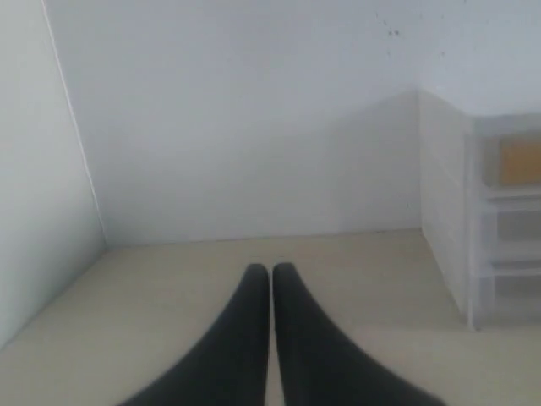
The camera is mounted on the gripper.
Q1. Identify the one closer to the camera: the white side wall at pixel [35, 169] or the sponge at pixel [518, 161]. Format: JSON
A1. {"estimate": "sponge"}

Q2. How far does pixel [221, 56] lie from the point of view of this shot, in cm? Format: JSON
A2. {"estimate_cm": 62.2}

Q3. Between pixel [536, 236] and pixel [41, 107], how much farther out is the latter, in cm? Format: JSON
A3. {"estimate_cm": 20.2}

